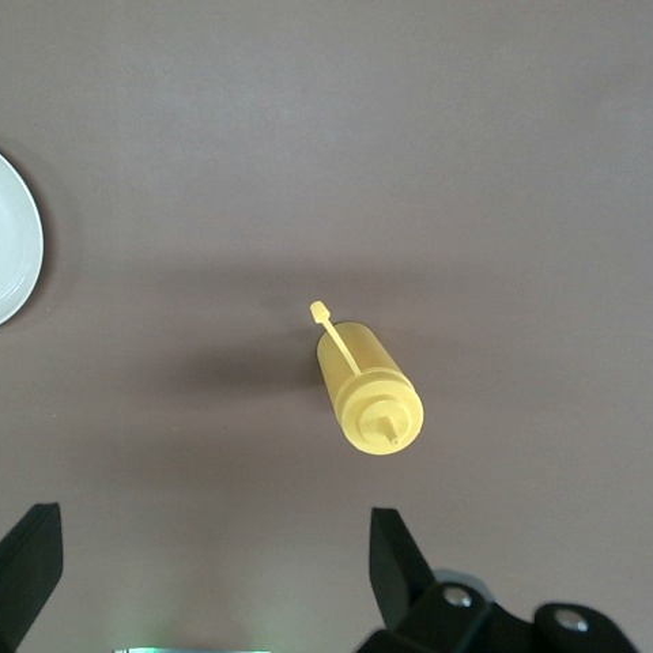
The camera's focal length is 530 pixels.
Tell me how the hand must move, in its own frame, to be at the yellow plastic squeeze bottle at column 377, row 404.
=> 0.102 m right, then 0.021 m down, then 0.216 m forward
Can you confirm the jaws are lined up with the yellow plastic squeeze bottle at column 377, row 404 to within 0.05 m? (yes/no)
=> no
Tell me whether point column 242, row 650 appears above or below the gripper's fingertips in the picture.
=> below
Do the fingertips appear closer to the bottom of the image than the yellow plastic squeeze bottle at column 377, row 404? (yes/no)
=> yes
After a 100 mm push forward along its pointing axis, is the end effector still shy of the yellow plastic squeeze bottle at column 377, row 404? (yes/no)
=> yes
